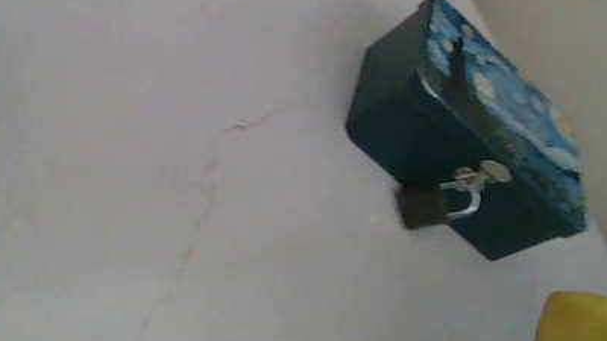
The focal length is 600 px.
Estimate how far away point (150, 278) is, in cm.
28.3
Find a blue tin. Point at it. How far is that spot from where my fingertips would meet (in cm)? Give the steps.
Where the fingertips would meet: at (236, 322), depth ~ 9.3 cm
Blue tin: at (490, 112), depth ~ 41.9 cm
Ahead = object depth - fingertip depth = 41.9 - 9.3 = 32.6 cm
Right of the fingertips ~ 18.5 cm
Down from the fingertips ~ -2.6 cm
Straight-line distance = sqrt(ahead**2 + right**2 + down**2) = sqrt(32.6**2 + 18.5**2 + (-2.6)**2) = 37.6 cm
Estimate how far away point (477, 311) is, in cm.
42.1
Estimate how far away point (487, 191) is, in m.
0.417
